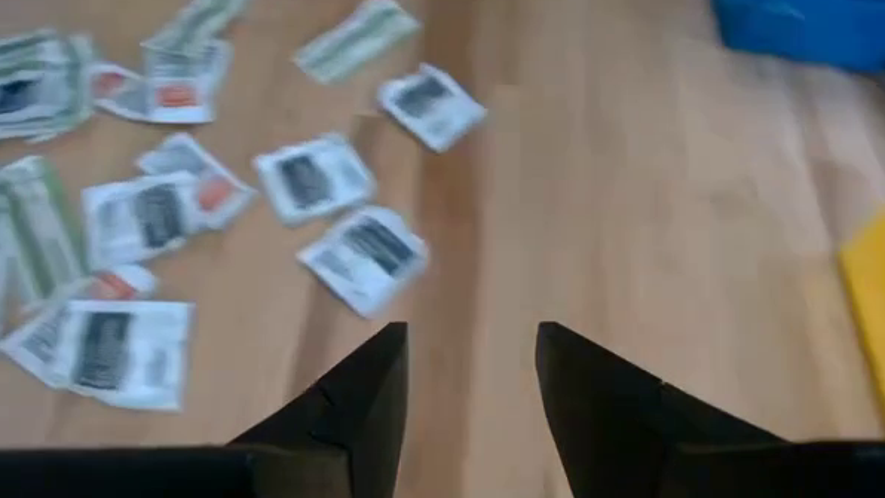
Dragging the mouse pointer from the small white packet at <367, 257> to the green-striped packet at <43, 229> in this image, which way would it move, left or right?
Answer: left
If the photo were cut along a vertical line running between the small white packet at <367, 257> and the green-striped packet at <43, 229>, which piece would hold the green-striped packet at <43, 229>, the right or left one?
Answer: left
